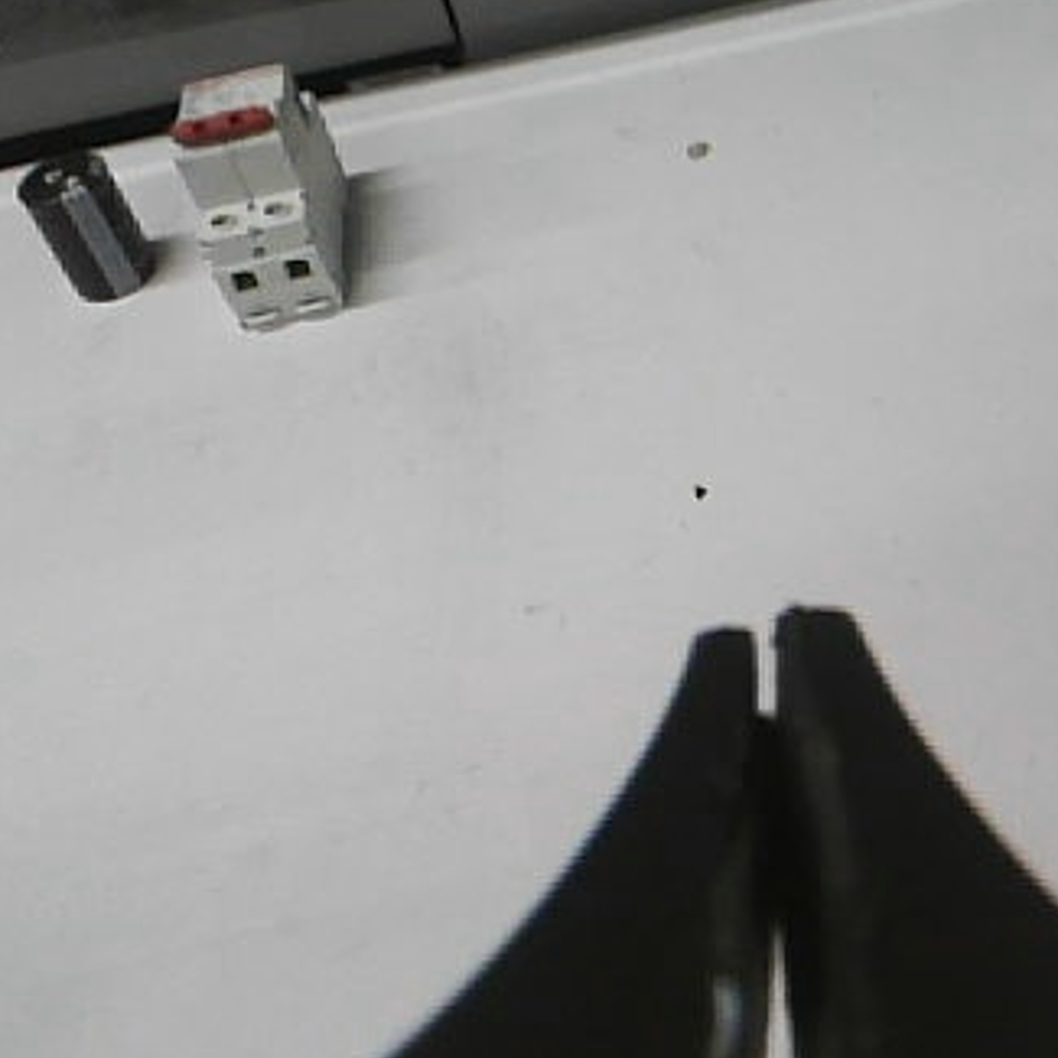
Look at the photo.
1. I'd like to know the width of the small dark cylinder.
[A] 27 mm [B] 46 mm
[A]
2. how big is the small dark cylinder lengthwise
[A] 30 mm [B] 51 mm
[B]
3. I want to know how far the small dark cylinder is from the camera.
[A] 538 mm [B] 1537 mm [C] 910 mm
[A]
